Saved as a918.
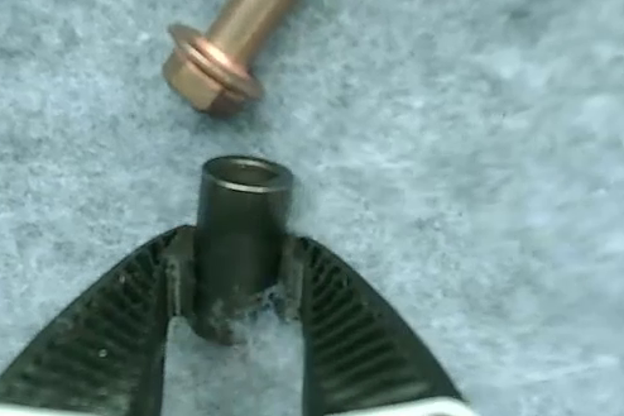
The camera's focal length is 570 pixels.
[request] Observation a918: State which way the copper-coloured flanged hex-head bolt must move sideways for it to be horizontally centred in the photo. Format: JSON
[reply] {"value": "right"}
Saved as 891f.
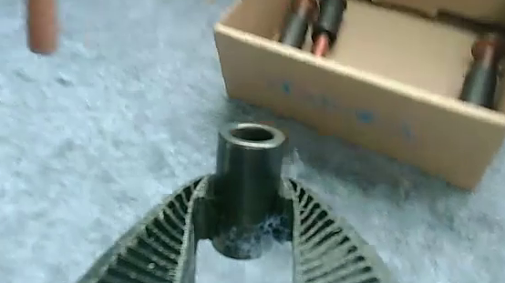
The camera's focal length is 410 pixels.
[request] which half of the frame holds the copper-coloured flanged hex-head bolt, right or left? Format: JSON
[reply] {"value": "right"}
